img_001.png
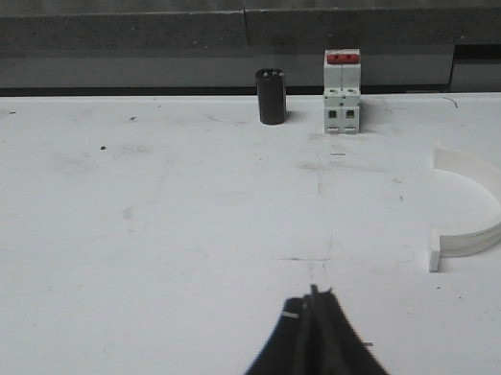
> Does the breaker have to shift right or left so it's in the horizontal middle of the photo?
Left.
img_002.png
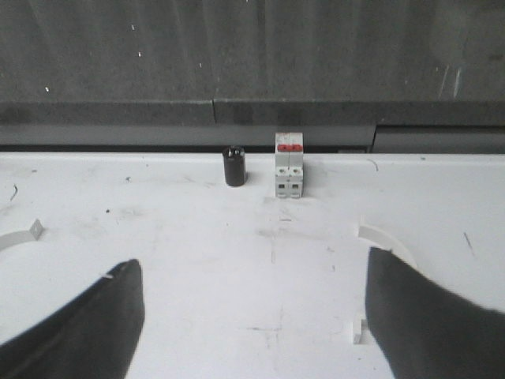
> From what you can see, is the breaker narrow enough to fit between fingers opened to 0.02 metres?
No.
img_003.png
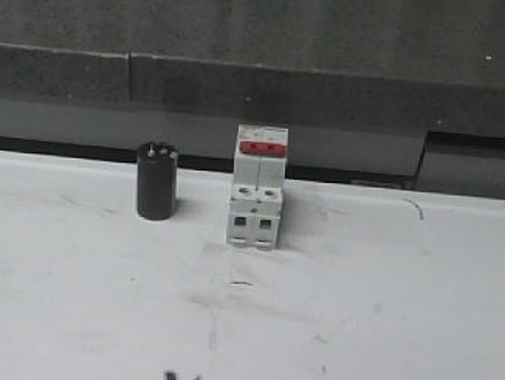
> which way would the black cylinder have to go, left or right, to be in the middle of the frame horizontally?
Right.
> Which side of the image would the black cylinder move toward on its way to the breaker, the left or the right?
Right.
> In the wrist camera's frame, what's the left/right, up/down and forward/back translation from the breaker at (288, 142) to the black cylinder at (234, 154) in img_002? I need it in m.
0.069 metres to the left; 0.014 metres down; 0.015 metres forward.
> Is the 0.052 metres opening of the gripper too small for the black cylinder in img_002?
No.
